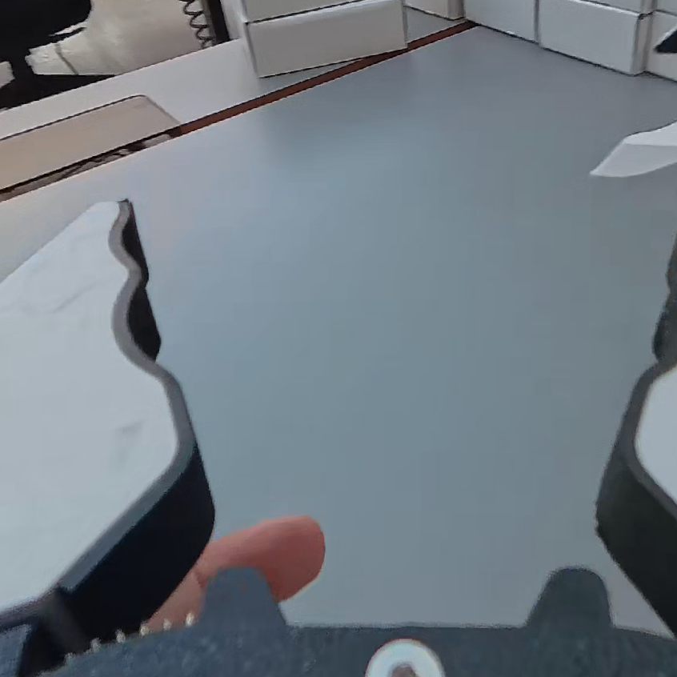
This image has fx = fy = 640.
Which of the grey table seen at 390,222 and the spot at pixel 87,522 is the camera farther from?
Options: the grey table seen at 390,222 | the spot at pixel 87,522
the grey table seen at 390,222
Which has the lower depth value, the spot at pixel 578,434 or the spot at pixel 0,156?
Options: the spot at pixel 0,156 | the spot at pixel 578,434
the spot at pixel 578,434
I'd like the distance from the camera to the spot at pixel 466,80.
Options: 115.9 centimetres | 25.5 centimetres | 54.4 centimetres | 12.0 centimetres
54.4 centimetres
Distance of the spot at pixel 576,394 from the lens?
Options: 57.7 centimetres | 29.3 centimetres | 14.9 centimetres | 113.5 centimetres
29.3 centimetres
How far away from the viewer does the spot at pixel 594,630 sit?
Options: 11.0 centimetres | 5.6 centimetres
5.6 centimetres
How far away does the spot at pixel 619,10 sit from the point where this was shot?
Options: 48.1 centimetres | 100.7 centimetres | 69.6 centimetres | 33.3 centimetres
48.1 centimetres
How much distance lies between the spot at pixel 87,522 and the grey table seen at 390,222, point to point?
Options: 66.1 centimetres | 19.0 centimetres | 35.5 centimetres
35.5 centimetres
